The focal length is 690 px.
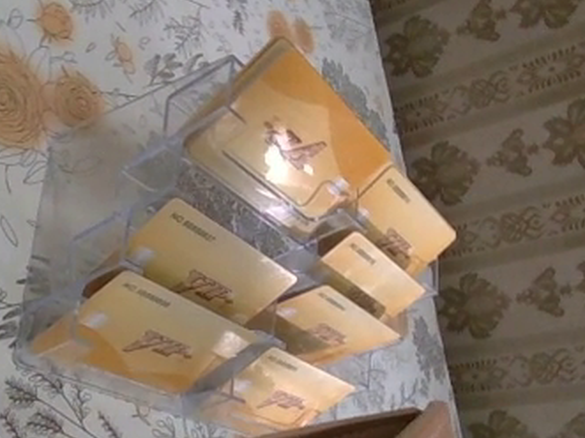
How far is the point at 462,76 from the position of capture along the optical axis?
0.738 meters

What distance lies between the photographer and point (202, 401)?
1.030ft

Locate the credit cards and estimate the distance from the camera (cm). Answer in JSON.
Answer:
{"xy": [197, 265], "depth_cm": 27.3}

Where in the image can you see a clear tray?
(64, 188)

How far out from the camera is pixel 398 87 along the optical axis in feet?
2.527

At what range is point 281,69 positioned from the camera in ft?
0.836

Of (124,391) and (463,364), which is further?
(463,364)

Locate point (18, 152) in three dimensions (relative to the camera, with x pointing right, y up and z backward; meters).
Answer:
(-0.113, 0.027, -0.278)

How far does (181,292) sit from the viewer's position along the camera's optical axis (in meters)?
0.280

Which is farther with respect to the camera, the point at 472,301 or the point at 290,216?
the point at 472,301

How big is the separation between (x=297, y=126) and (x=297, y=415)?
0.580 ft

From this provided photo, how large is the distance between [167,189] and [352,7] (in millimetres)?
480

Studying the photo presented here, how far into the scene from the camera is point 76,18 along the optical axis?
331 millimetres

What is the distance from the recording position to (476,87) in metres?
0.730

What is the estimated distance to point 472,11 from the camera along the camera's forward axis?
2.419ft

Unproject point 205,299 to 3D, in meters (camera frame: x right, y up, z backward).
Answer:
(-0.037, -0.034, -0.290)

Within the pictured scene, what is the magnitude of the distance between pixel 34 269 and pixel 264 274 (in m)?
0.095

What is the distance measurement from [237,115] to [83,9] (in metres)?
0.134
